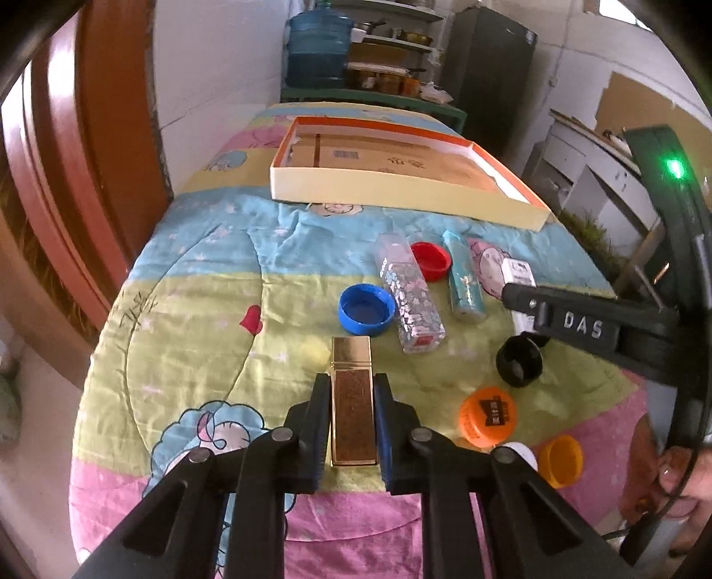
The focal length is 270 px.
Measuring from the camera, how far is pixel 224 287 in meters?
0.155

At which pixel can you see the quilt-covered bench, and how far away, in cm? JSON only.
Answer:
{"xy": [200, 312], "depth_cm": 14.2}

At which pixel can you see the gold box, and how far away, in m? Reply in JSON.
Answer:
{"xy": [352, 397], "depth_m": 0.105}

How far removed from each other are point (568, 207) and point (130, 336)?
166.8cm

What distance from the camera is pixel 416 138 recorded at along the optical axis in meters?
0.373

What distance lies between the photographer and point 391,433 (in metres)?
0.075

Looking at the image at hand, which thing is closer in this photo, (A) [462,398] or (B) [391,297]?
(A) [462,398]

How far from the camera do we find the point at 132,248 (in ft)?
0.563

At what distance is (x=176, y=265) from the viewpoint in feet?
0.535

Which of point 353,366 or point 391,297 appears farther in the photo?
point 391,297

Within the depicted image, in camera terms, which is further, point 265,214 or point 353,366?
point 265,214

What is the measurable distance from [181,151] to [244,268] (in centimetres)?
19.3

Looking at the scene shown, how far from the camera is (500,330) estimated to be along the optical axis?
0.162m

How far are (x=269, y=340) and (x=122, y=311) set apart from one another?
4.35 inches

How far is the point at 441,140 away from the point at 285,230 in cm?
34.9

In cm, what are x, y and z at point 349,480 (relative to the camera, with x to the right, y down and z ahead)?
(-0.2, 7.2, 10.1)

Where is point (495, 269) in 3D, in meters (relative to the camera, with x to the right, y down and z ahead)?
(0.117, -0.035, 0.201)

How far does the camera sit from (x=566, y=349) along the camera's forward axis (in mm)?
158

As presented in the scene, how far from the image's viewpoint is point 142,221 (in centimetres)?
17.8
